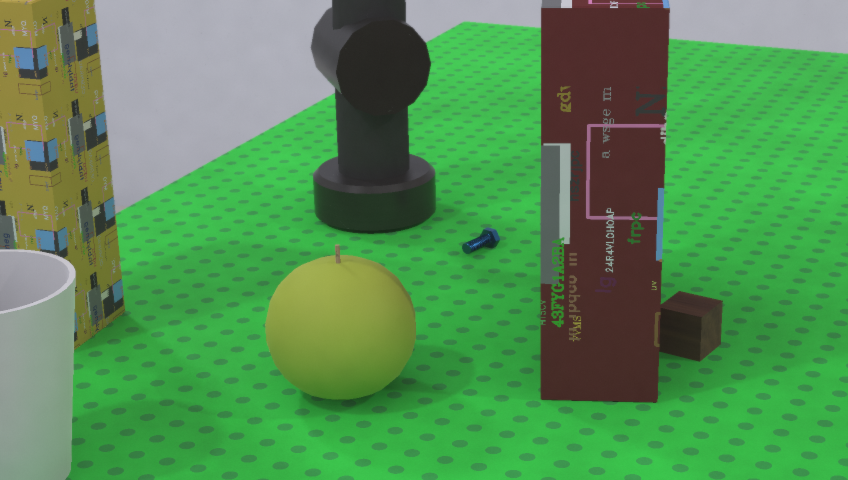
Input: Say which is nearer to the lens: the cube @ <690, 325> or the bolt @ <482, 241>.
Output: cube
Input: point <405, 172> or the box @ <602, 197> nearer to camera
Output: box @ <602, 197>
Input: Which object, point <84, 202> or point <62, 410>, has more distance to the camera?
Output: point <84, 202>
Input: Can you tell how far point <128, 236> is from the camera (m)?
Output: 1.13
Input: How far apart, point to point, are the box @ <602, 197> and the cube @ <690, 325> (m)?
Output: 0.12
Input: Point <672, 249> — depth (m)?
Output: 1.08
